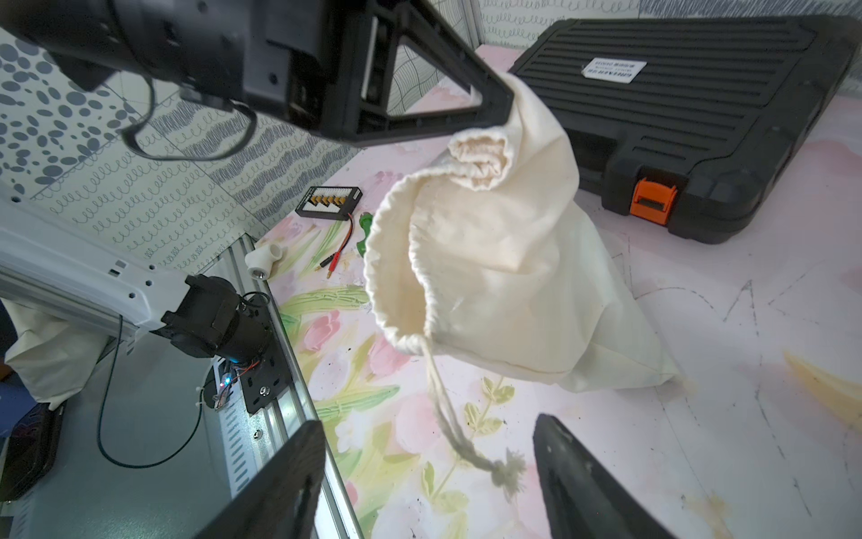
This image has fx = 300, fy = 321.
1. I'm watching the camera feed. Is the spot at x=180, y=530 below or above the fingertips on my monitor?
In the picture, the spot at x=180, y=530 is below the fingertips.
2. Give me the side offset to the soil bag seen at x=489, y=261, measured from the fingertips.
Looks like 3 centimeters right.
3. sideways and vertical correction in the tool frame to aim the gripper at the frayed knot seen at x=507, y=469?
Move 7 centimeters right and 20 centimeters down.
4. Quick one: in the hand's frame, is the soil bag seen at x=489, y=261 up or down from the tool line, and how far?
Move 2 centimeters up.
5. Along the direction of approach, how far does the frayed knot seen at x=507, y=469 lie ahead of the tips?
Estimated 11 centimeters.
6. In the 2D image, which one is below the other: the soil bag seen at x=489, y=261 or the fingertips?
In the 2D image, the fingertips are below the soil bag seen at x=489, y=261.
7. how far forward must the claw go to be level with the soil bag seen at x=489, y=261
About 7 centimeters along the axis.
